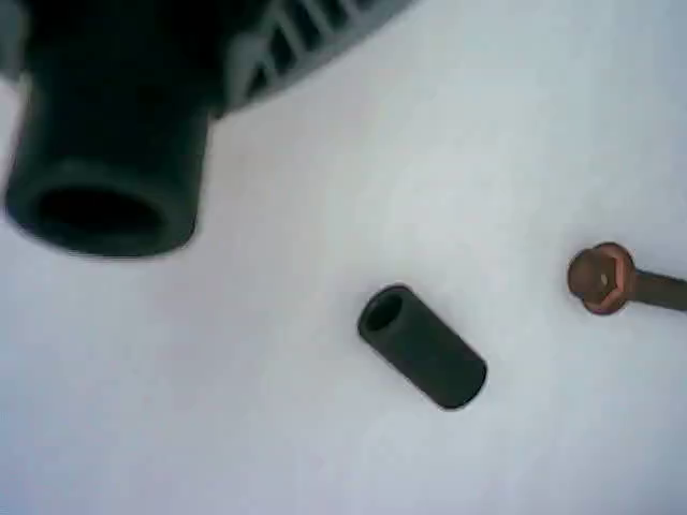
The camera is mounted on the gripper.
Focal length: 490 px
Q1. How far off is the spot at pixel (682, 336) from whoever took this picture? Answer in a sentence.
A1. In this image, the depth of the spot at pixel (682, 336) is roughly 8.2 in.

